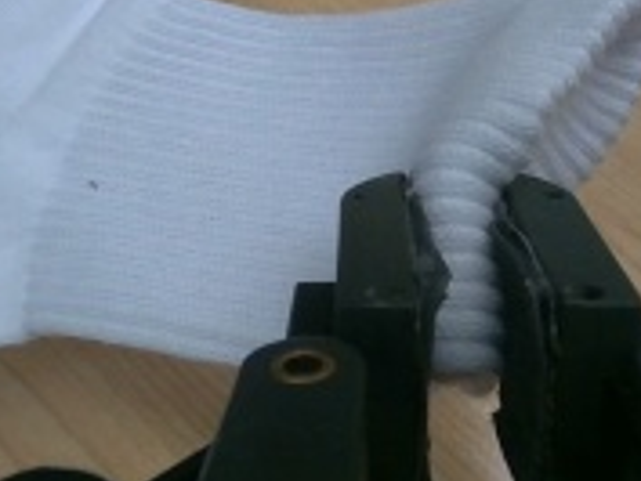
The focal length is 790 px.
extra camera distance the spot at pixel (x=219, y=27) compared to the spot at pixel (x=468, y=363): 7.2 cm
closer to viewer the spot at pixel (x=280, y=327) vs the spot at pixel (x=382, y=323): the spot at pixel (x=382, y=323)
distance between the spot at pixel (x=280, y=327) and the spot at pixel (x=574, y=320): 4.5 cm
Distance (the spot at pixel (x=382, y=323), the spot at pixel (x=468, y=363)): 1.8 cm
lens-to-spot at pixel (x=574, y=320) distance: 7.3 cm
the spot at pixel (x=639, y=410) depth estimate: 6.9 cm
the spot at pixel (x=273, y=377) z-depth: 7.0 cm
